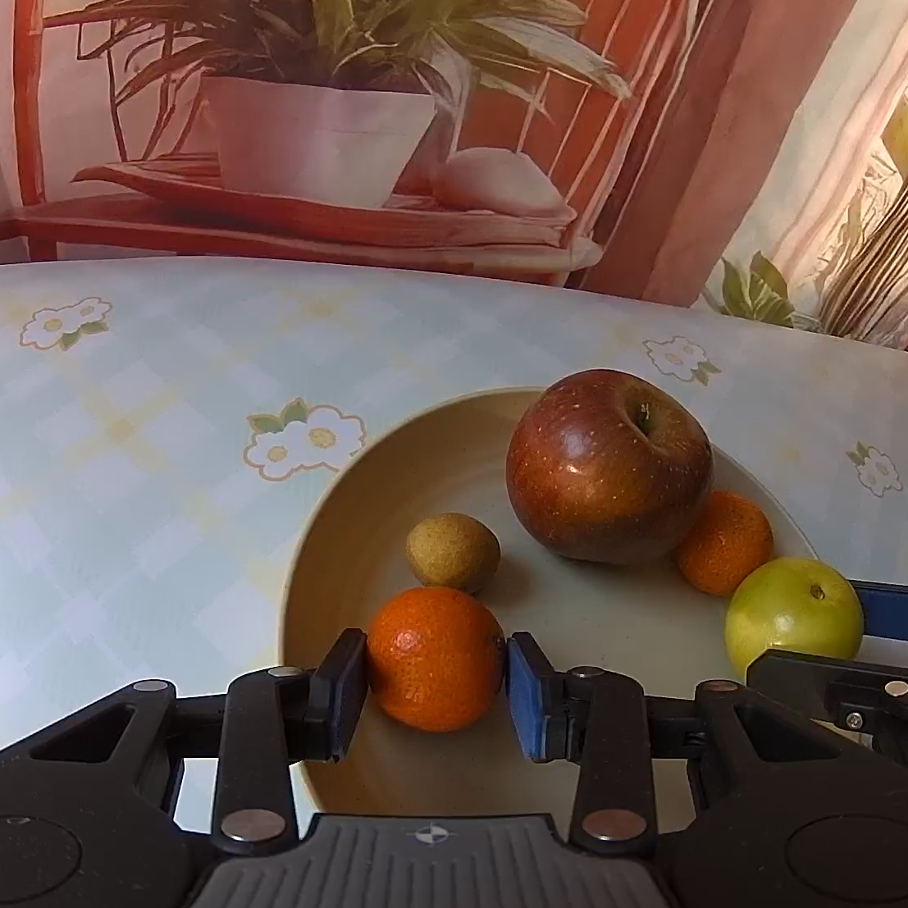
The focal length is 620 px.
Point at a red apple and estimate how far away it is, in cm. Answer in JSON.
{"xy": [607, 467], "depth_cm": 17.2}
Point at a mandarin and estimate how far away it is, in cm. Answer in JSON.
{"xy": [434, 641], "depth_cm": 13.7}
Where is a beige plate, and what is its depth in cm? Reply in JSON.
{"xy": [643, 623], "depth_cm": 19.9}
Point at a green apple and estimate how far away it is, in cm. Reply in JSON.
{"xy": [798, 604], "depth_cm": 16.3}
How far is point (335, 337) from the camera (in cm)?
26.2
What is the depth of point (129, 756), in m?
0.07
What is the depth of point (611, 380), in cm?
18.2
